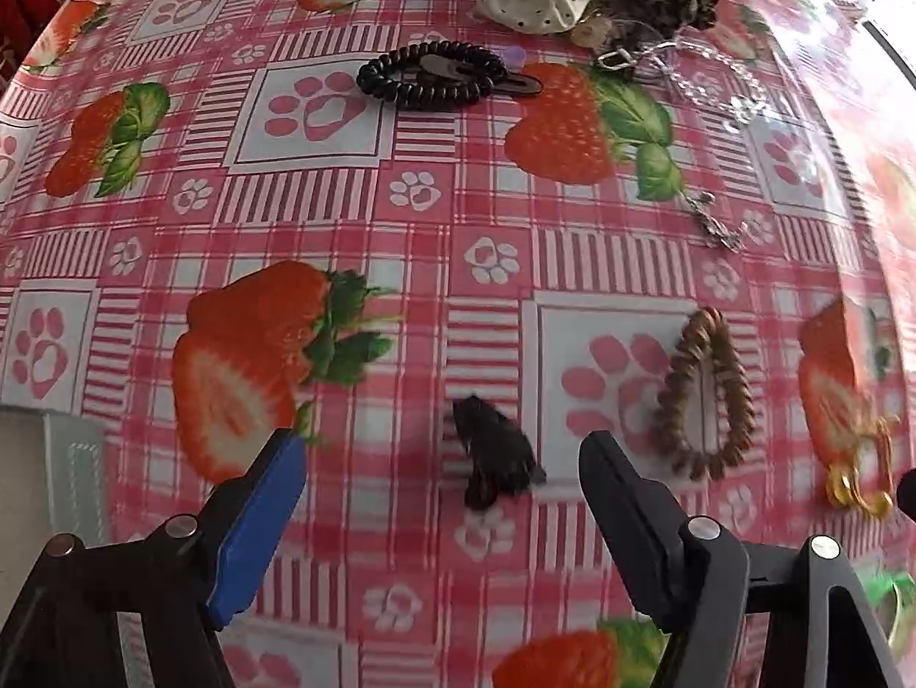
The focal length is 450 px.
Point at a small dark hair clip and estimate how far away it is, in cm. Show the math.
Location: (498, 461)
Opposite edges: (463, 397), (508, 497)
Apparent size = √((508 − 463)² + (497 − 397)²) = 110 px
Physical size ≈ 3.5 cm
Distance = focal length × physical size ÷ apparent size = 450 × 3.5 ÷ 110 = 14.3 cm
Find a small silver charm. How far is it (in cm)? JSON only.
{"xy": [719, 226], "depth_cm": 16.8}
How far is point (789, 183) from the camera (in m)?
0.18
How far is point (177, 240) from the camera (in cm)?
16.6
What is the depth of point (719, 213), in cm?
17.2
